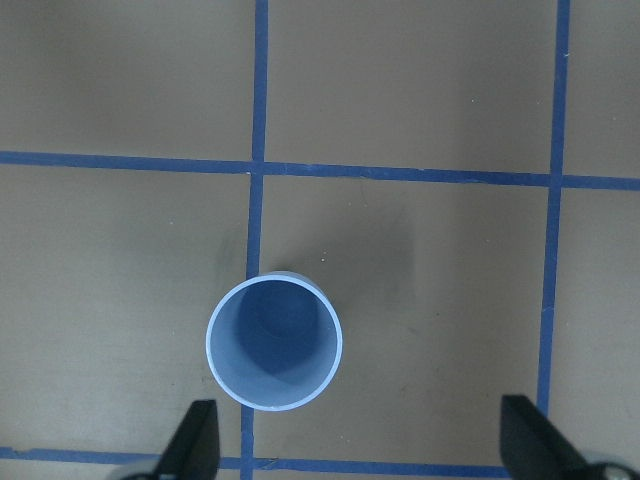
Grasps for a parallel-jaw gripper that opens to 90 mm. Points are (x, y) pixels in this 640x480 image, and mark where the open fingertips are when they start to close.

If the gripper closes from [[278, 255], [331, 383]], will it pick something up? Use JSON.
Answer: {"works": true}

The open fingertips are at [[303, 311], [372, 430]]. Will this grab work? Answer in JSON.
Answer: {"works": false, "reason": "slips"}

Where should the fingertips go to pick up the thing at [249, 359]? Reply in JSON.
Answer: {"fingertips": [[212, 307], [344, 353]]}

